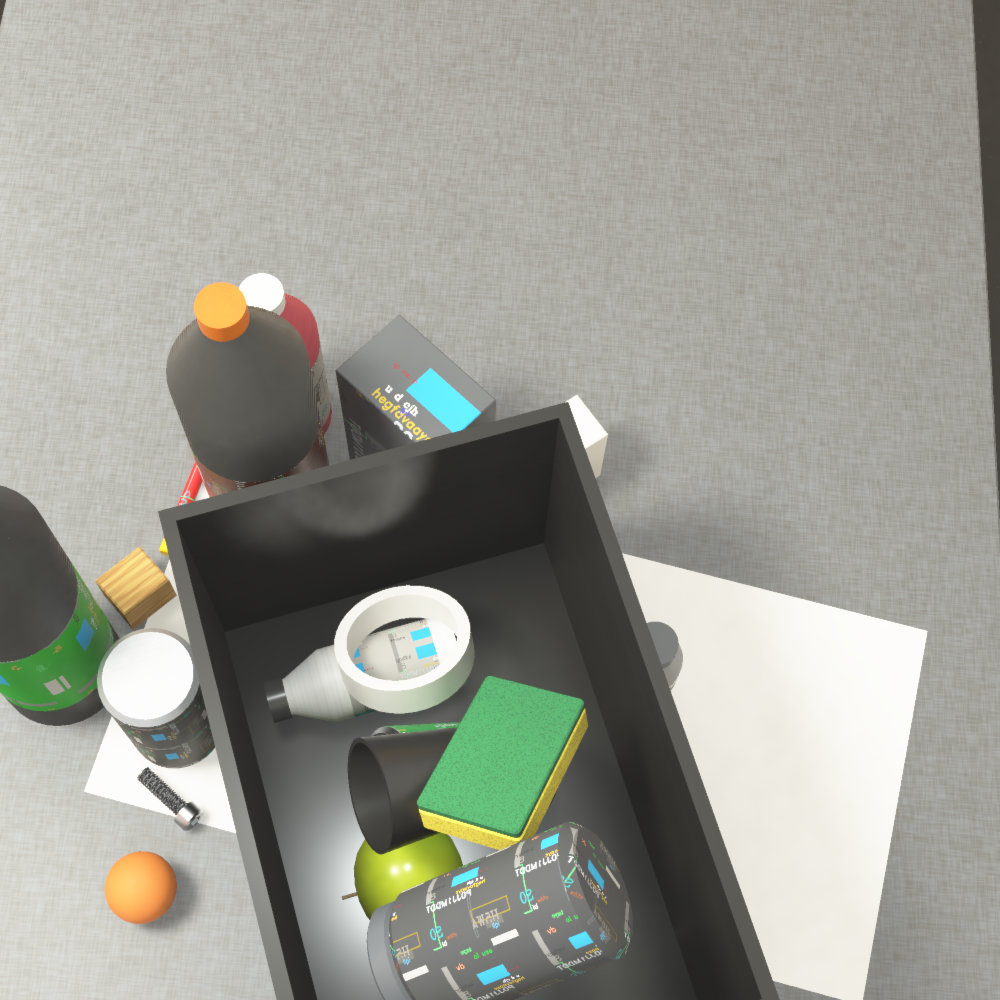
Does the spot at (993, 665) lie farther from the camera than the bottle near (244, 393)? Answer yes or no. Yes
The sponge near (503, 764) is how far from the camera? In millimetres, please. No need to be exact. 966 millimeters
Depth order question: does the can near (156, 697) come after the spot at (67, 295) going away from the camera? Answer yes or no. No
